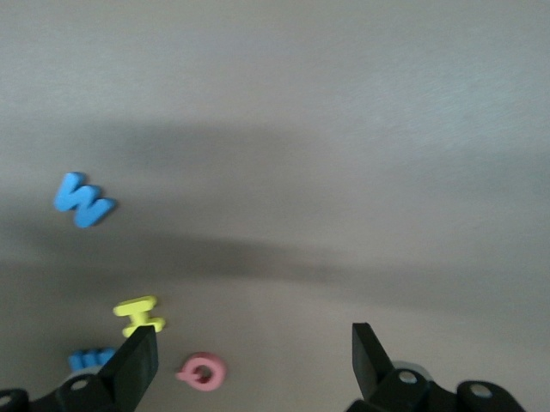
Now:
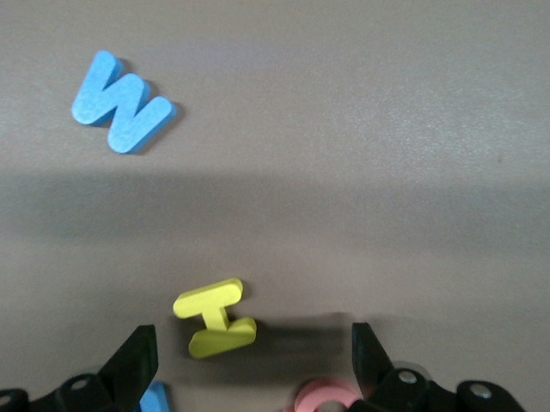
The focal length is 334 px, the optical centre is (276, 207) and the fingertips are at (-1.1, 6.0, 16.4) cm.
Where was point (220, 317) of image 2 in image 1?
[141, 317]
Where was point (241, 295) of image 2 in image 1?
[155, 305]
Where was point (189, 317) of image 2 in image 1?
[122, 316]
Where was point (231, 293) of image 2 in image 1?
[147, 305]
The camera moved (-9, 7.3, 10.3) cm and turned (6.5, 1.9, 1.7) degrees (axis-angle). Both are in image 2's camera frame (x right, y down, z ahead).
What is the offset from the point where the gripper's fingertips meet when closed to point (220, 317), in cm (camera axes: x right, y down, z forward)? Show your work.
In image 1: (141, 317)
Lens distortion: small
Corrected for the turn = (141, 317) rotated by (-6.5, -1.9, -1.7) degrees = (125, 367)
Shift in x = 125 - 220 = -95 px
Pixels from centre = 125 - 276 = -151 px
Depth = (focal length * move right - pixels from centre * move ahead) / shift = (334 * (-9) - (-151) * 10.3) / (-95) = (-3006 - (-1555.3)) / (-95) = -1450.7 / (-95) = 15.3 cm
Right of the camera = (x - centre x) * depth / focal length = (220 - 276) * 15.3 / 334 = -2.6 cm
Down from the camera = (y - centre y) * depth / focal length = (317 - 207) * 15.3 / 334 = 5.0 cm
From the fingertips = (right, down, depth) - fingertips = (-2.6, 5.0, 15.3) - (-1.1, 6.0, 16.4) = (-1.5, -1.0, -1.1) cm
Would the fingertips close on that exact spot? maybe
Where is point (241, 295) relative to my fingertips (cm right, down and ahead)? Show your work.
In image 1: (155, 305)
Lens distortion: small
Corrected for the turn = (155, 305) rotated by (-6.5, -1.9, -1.7) degrees = (141, 353)
Shift in x = 141 - 241 = -100 px
Pixels from centre = 141 - 276 = -135 px
Depth = (focal length * move right - pixels from centre * move ahead) / shift = (334 * (-9) - (-135) * 10.3) / (-100) = (-3006 - (-1390.5)) / (-100) = -1615.5 / (-100) = 16.2 cm
Right of the camera = (x - centre x) * depth / focal length = (241 - 276) * 16.2 / 334 = -1.7 cm
Down from the camera = (y - centre y) * depth / focal length = (295 - 207) * 16.2 / 334 = 4.3 cm
From the fingertips = (right, down, depth) - fingertips = (-1.7, 4.3, 16.2) - (-1.1, 6.0, 16.4) = (-0.6, -1.7, -0.2) cm
Would the fingertips close on that exact spot? maybe
